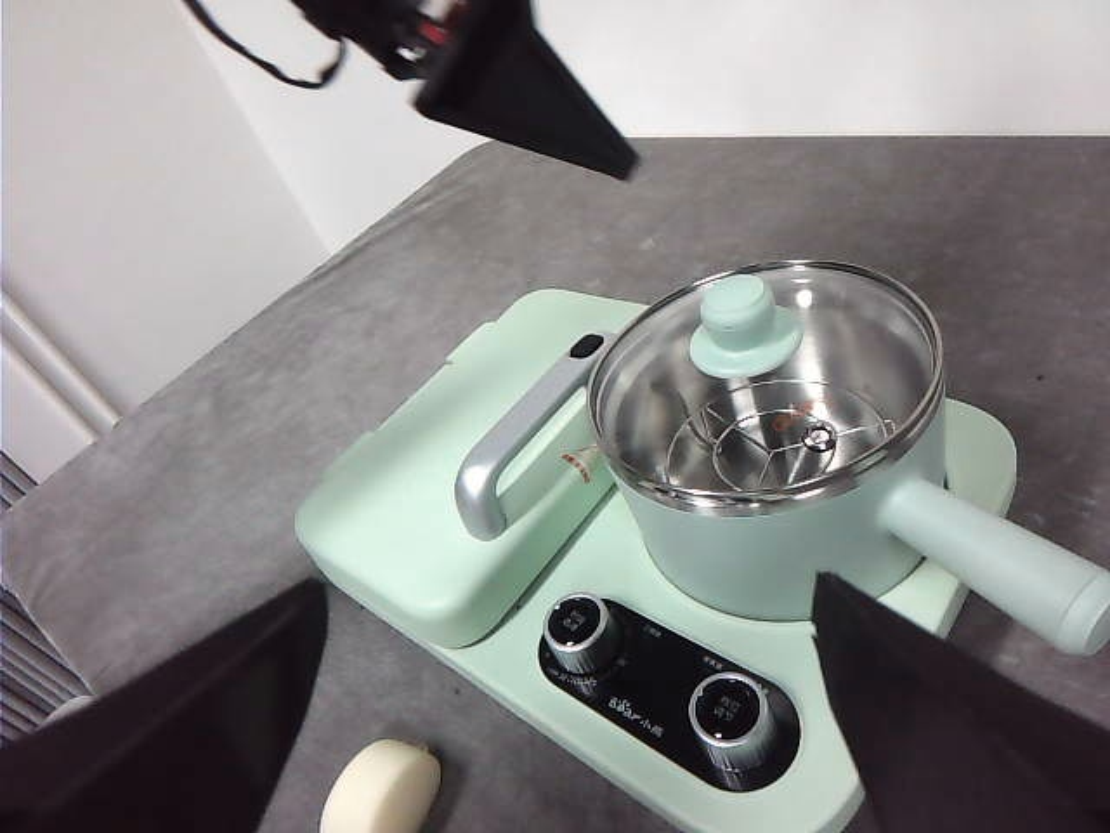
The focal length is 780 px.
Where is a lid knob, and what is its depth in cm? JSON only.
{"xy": [746, 337], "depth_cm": 32.8}
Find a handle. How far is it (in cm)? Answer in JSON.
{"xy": [1050, 589], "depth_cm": 26.2}
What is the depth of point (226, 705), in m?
0.09
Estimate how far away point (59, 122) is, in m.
1.28
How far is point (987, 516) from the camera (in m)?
0.29
